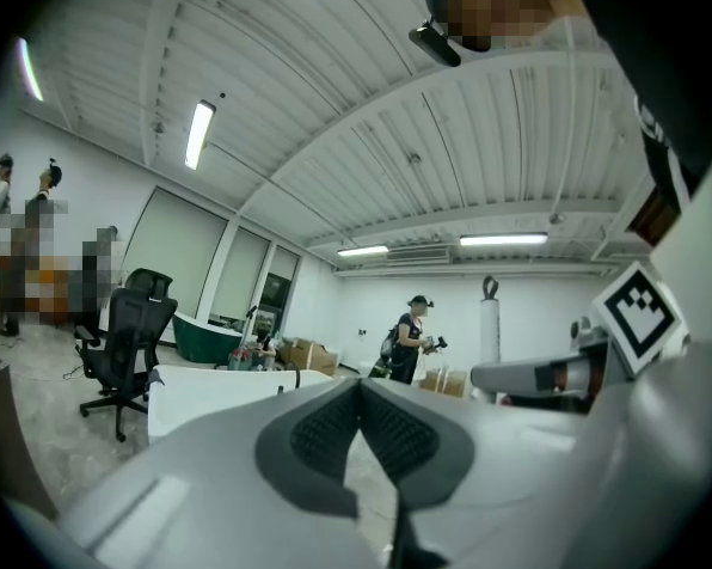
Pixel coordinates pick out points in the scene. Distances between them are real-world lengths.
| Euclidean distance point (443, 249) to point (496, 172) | 158cm |
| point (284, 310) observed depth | 397cm |
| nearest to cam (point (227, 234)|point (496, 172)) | Point (496, 172) |
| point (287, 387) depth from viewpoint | 116cm |
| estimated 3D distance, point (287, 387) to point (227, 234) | 312cm |
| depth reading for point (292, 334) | 394cm |
